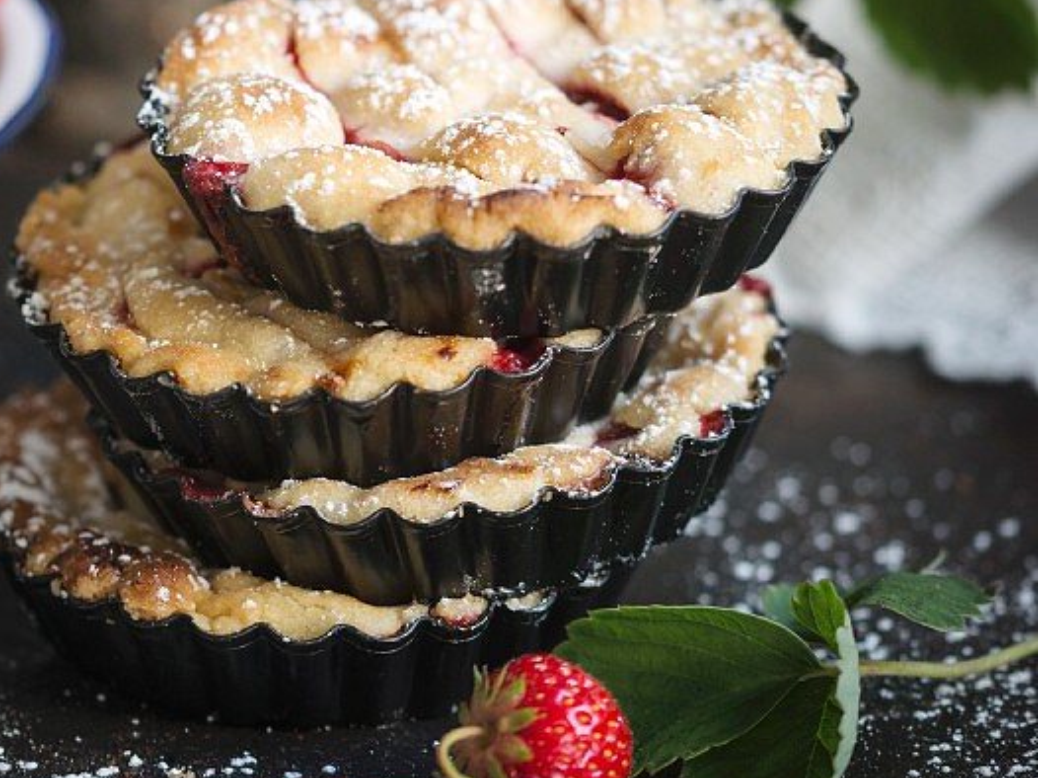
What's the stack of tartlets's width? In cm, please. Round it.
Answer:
14
